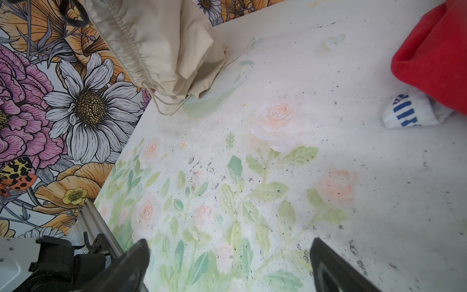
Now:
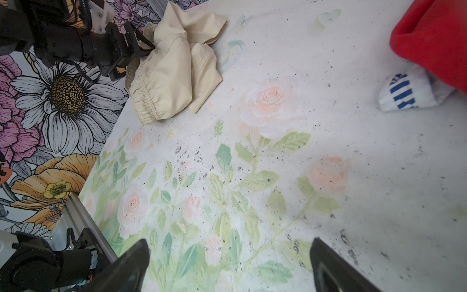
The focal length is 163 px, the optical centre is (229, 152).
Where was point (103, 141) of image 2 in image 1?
[119, 151]
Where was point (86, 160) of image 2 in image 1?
[102, 168]
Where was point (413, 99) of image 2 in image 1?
[415, 118]
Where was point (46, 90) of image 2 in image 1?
[72, 104]
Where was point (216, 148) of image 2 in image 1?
[228, 159]
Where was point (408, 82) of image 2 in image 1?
[410, 102]
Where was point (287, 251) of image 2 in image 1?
[297, 260]
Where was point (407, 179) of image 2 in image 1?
[413, 193]
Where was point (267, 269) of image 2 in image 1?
[278, 278]
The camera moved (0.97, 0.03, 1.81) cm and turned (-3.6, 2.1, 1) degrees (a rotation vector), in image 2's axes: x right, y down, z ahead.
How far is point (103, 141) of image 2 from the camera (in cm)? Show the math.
In image 1: (119, 151)
Lens distortion: small
Corrected for the turn = (119, 151) rotated by (3.6, -2.1, -1) degrees = (110, 143)
Parallax in x = 110 − 103 = 7 px, too small to triangulate
Estimated depth ≈ 60.2 cm
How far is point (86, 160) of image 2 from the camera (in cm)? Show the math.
In image 1: (102, 168)
Lens distortion: small
Corrected for the turn = (102, 168) rotated by (3.6, -2.1, -1) degrees = (93, 160)
Parallax in x = 93 − 86 = 7 px, too small to triangulate
Estimated depth ≈ 56.9 cm
